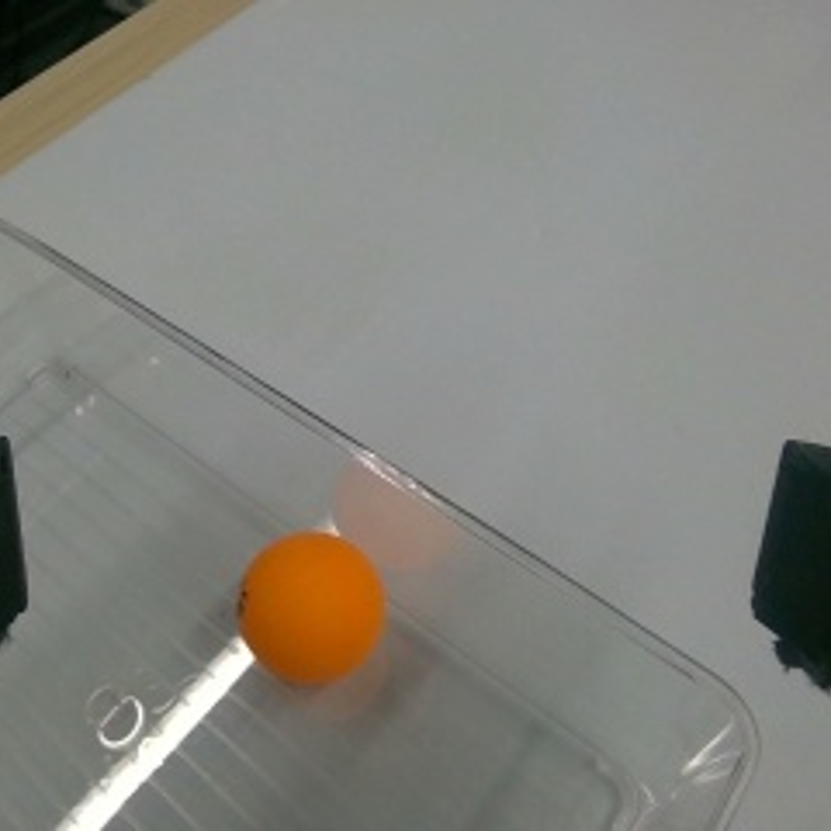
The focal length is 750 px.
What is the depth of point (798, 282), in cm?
28.6
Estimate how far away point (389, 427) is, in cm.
26.8
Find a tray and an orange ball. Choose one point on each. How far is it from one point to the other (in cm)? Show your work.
Tray: at (524, 718), depth ~ 20.6 cm
Orange ball: at (309, 586), depth ~ 19.4 cm
Difference across the image ~ 7.1 cm
Depth difference = 20.6 - 19.4 = 1.2 cm
Distance = sqrt(difference across the image**2 + depth difference**2) = sqrt(7.1**2 + 1.2**2) = 7.2 cm
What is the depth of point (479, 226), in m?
0.325
